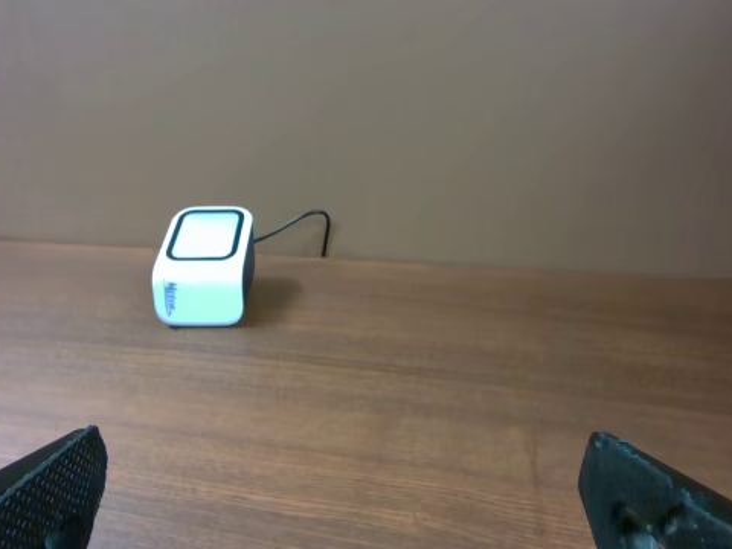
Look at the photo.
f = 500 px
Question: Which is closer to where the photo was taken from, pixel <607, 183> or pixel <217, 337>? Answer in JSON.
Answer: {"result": "pixel <217, 337>"}

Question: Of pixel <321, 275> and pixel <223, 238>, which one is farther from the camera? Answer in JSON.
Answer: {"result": "pixel <321, 275>"}

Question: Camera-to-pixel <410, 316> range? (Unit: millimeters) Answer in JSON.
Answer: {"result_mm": 513}

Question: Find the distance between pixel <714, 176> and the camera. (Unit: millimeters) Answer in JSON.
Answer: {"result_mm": 550}

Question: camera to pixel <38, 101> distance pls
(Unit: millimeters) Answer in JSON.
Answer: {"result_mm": 601}

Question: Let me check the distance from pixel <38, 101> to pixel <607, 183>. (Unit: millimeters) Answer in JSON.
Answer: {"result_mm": 695}

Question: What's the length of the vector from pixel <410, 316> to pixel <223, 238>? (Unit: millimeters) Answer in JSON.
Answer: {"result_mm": 209}

